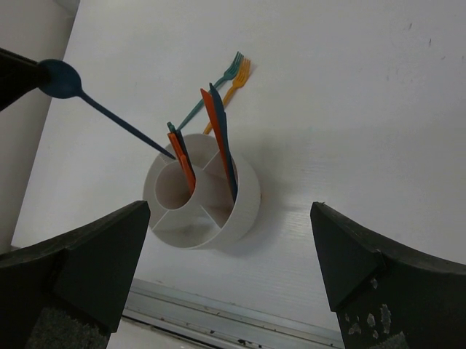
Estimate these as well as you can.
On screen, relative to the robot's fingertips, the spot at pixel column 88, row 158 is higher.
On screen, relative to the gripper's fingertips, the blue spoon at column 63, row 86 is higher.
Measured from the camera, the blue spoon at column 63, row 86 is 302 mm away.
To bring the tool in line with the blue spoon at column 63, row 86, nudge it left.
